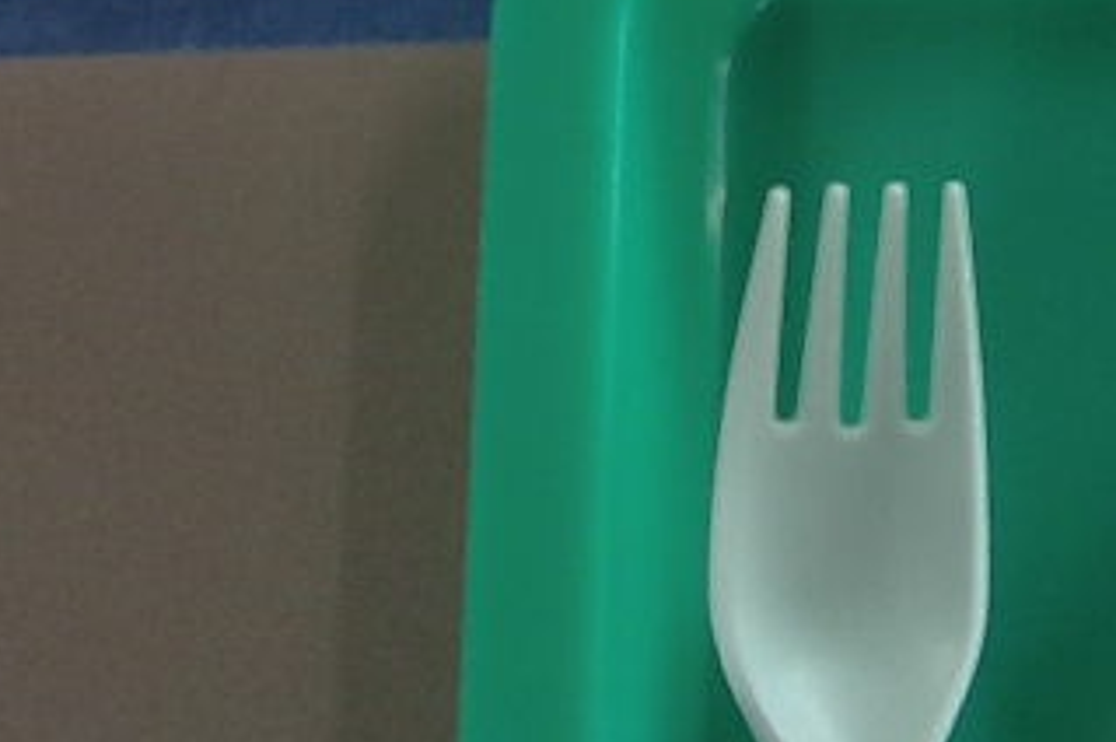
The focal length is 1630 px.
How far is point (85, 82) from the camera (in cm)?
20.9
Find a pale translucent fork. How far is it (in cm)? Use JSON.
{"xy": [848, 526], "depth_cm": 15.9}
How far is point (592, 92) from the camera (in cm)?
16.7
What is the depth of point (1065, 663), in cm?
19.1
